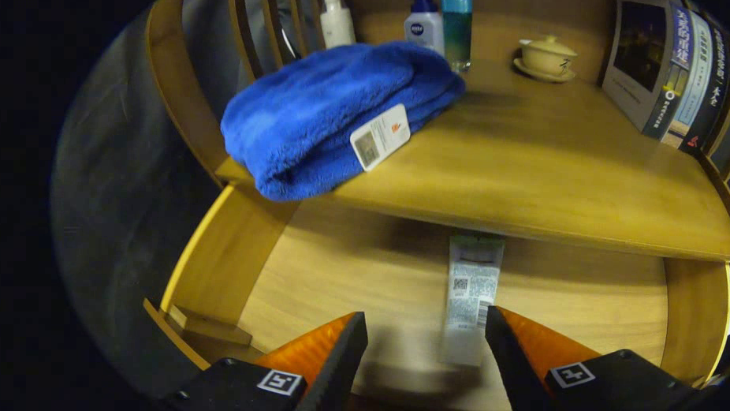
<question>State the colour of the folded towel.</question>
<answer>Bright blue</answer>
<question>Would you say the spot at pixel x=598, y=310 lies more than 8 centimeters from where the camera is? Return a boolean.</question>
<answer>True</answer>
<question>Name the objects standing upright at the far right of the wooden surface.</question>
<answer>Books</answer>
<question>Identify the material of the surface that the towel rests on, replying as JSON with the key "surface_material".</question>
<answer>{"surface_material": "wood"}</answer>
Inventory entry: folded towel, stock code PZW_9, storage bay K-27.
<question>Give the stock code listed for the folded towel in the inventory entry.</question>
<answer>The stock code listed for the folded towel is PZW_9.</answer>
